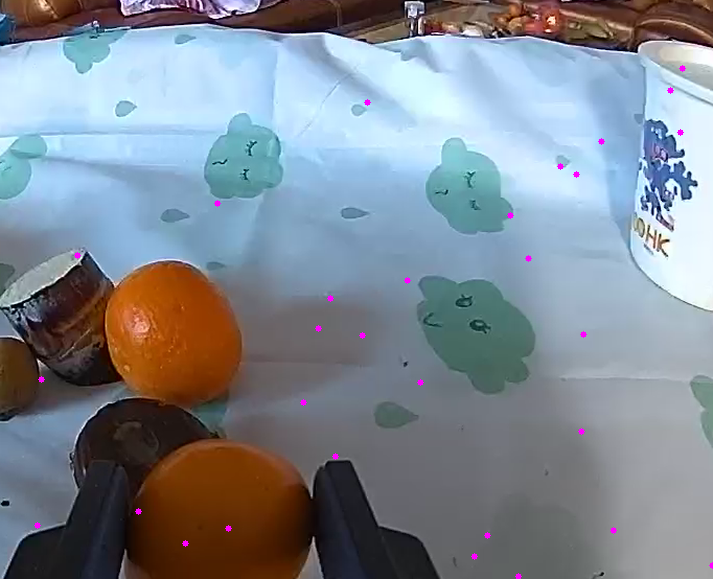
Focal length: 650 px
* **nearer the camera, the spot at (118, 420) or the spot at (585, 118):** the spot at (118, 420)
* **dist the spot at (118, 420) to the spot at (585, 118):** 0.29m
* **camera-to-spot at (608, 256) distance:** 0.29m
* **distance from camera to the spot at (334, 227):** 0.30m
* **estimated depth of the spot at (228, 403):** 0.20m
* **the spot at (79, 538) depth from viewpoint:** 0.08m
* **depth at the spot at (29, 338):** 0.19m
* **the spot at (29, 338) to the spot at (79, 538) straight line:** 0.13m
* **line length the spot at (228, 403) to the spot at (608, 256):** 0.19m
